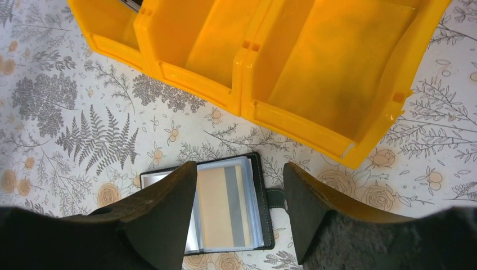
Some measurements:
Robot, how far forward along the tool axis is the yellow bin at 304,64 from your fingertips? 15.1 cm
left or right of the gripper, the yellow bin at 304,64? right
